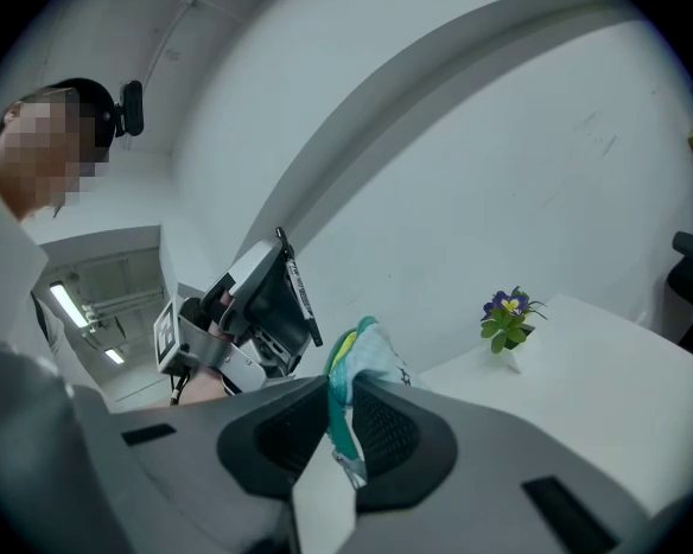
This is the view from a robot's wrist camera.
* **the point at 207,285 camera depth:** 84 cm
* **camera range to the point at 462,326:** 49 cm
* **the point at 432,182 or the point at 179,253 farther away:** The point at 179,253
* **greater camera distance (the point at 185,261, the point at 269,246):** The point at 185,261
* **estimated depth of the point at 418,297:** 54 cm
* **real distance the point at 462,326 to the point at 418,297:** 17 cm
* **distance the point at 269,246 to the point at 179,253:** 109 cm
